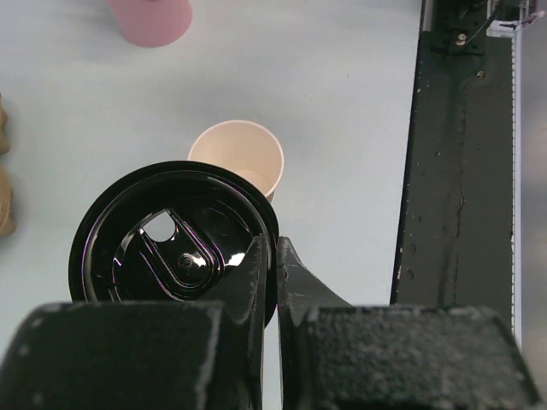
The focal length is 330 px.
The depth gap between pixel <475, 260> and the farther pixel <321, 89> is 74 mm.
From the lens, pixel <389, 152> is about 402 mm away.
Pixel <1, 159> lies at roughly 408 mm from the camera.
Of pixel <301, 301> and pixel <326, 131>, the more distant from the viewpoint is pixel <326, 131>.
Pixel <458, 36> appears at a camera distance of 438 mm.
